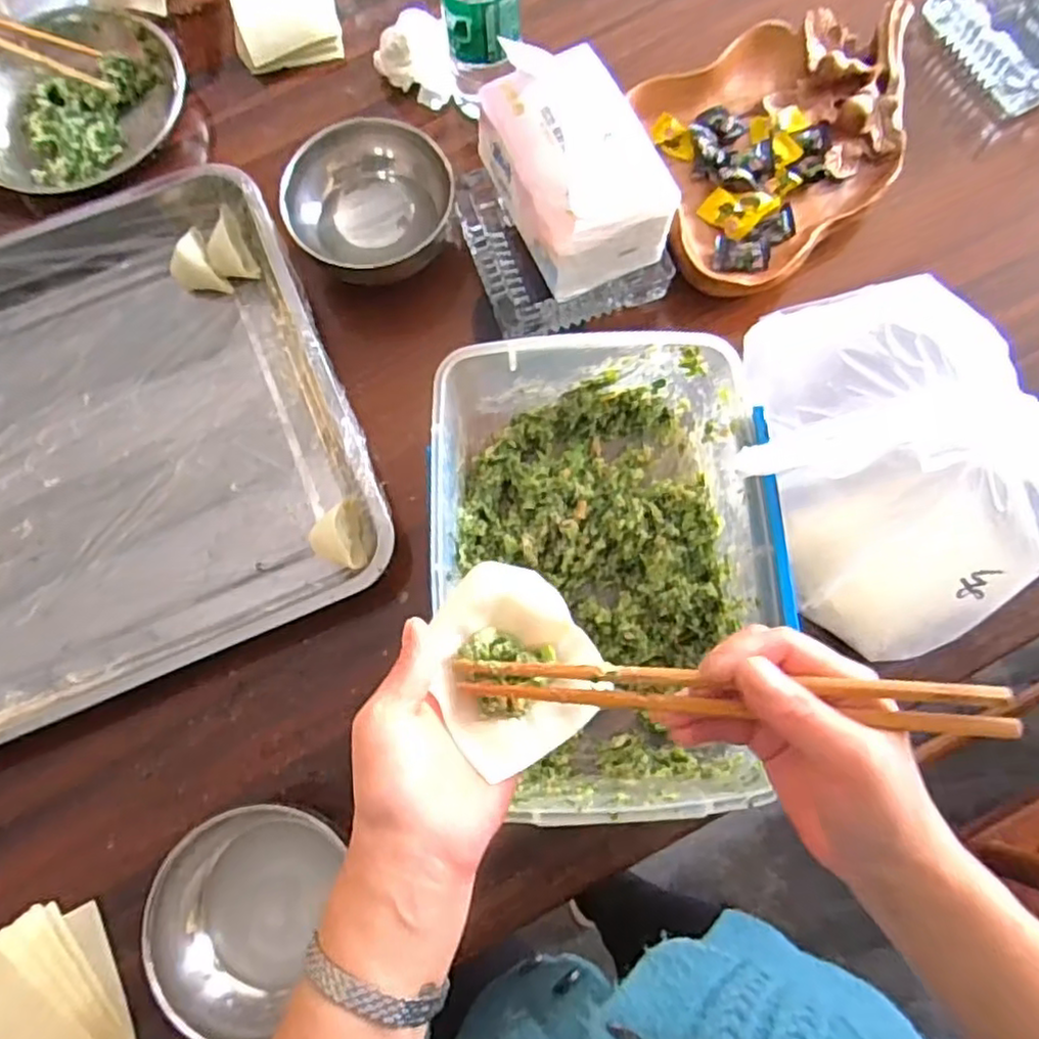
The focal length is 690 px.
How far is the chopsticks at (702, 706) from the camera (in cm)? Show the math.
Endpoints: (458, 681), (1018, 720)
True span ≈ 25.0 cm
Span in the image = sqrt((1018 - 458)^2 + (720 - 681)^2) = 561 px
Distance = focal length * true span / span in the image = 690 * 25.0 / 561 = 30.7 cm
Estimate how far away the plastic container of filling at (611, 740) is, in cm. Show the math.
Endpoints: (611, 330), (611, 824)
True span ≈ 34.6 cm
Span in the image = 824 - 330 = 494 px
Distance = focal length * true span / span in the image = 690 * 34.6 / 494 = 48.3 cm
